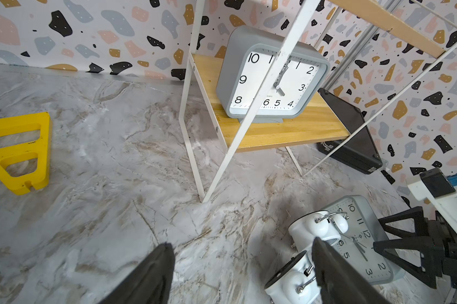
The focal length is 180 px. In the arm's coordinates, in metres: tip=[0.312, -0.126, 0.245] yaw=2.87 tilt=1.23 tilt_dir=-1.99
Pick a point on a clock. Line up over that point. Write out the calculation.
Clock: at (377, 269)
Spot straight below the gripper: (179, 296)
Offset right in the picture ≈ 0.326 m
Offset up in the picture ≈ 0.041 m
Picture right, in the arm's axes = (cos(yaw), sin(yaw)) = (cos(2.87), sin(2.87)) = (-0.963, 0.268)
Picture up, in the arm's axes = (-sin(yaw), cos(yaw)) = (-0.268, -0.963)
Move = offset right · picture right + offset up · picture up = 0.326 · (-0.963, 0.268) + 0.041 · (-0.268, -0.963) = (-0.325, 0.048) m
New position = tip + move = (0.312, -0.126) + (-0.325, 0.048) = (-0.013, -0.078) m
Distance to move = √((-0.325)² + 0.048²) = 0.329 m
Already lined up (within 0.02 m)? 0.329 ≥ 0.02, so no
